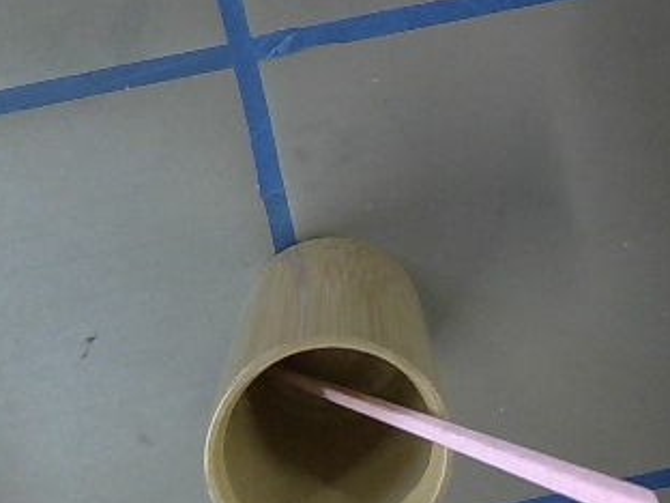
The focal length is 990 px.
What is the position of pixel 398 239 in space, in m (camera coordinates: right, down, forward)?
(0.029, -0.005, 0.447)

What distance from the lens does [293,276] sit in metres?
0.396

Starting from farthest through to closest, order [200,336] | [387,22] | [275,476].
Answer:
[200,336], [387,22], [275,476]

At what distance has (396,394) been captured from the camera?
0.418m

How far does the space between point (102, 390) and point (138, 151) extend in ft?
0.366

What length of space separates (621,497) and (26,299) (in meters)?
0.295

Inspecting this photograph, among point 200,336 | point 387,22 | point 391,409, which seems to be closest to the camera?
point 391,409

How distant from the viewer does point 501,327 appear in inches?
18.01

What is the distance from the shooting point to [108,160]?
0.438 meters

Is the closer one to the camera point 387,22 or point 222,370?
point 387,22

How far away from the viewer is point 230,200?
443mm

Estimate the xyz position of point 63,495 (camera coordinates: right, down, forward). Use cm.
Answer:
(-12.4, 11.2, 48.3)

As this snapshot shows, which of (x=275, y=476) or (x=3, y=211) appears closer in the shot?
(x=275, y=476)

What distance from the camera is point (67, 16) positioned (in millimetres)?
422

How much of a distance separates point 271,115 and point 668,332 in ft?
0.688

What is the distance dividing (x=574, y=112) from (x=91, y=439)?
0.265 m

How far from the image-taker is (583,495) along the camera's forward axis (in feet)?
0.864

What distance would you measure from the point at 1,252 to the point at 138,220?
0.061 meters

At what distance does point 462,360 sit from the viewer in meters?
0.462

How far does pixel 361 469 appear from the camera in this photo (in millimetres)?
391

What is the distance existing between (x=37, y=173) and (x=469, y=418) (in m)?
0.223

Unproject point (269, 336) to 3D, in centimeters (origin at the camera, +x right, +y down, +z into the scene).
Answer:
(-2.2, 2.9, 34.4)

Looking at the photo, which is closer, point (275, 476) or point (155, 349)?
point (275, 476)
